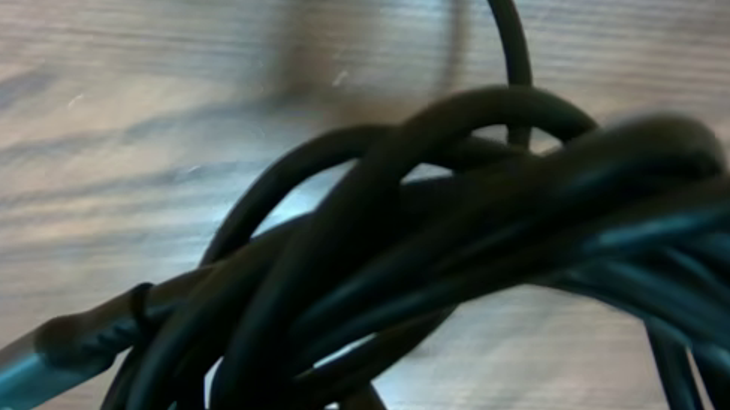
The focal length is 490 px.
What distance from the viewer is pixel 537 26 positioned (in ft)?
0.442

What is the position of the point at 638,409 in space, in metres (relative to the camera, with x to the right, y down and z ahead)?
(0.108, 0.081, 0.197)

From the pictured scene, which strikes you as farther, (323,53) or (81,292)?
(81,292)

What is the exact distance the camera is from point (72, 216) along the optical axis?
0.151 meters

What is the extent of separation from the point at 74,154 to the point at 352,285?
11.5 cm

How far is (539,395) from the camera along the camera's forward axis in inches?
7.56

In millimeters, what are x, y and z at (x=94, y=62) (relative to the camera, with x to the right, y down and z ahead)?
(-76, -40, 132)

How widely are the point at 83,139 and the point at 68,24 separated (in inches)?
1.29

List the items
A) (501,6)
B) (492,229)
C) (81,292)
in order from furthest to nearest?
(81,292) → (501,6) → (492,229)

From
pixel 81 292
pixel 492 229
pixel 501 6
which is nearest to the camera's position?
pixel 492 229

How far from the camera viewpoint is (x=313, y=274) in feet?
0.239

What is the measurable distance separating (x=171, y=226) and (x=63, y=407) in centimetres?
10.1

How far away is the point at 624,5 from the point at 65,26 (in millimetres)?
151

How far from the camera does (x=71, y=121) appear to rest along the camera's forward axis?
0.455 ft

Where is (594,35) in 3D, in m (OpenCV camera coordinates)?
(0.062, -0.046, 0.137)

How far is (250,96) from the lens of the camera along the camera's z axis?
0.138 m

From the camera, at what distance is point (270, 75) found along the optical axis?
0.136 m

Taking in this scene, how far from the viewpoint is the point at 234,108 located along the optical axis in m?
0.140

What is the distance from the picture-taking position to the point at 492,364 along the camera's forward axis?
184mm

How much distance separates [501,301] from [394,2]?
0.105 meters

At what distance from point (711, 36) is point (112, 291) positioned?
19.9cm

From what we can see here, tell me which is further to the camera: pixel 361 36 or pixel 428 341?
pixel 428 341

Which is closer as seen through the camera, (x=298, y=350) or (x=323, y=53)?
(x=298, y=350)
